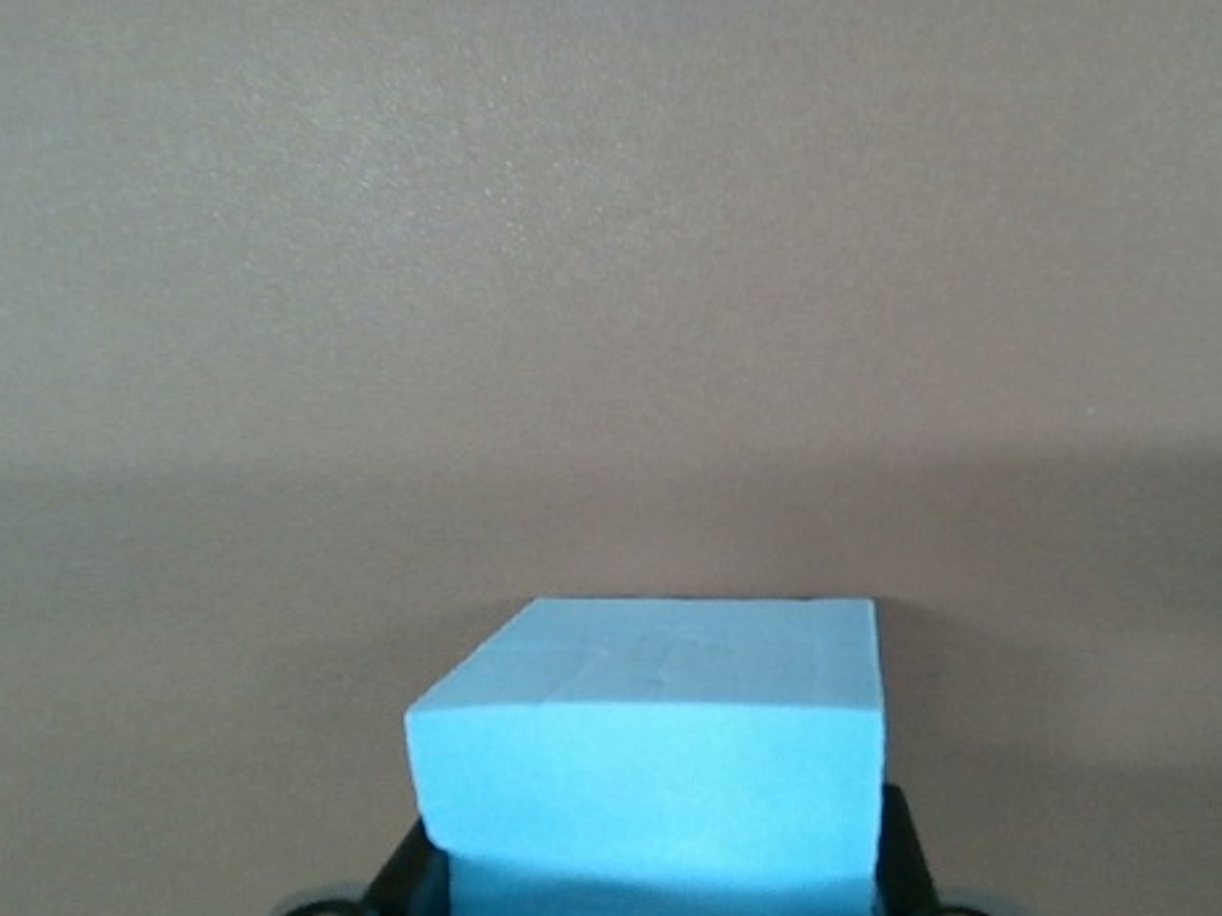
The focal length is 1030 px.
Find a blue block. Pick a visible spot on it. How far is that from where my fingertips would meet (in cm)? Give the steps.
Where the fingertips would meet: at (678, 835), depth: about 16.4 cm
Blue block: at (647, 774), depth: about 12.9 cm
Forward = object depth - fingertip depth = 12.9 - 16.4 = -3.5 cm
Right of the fingertips: about -0.2 cm
Down from the fingertips: about -2.0 cm
Total distance = sqrt(forward^2 + right^2 + down^2) = sqrt((-3.5)^2 + (-0.2)^2 + (-2.0)^2) = 4.0 cm
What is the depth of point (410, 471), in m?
0.190
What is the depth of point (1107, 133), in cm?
17.0
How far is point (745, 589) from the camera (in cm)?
18.7
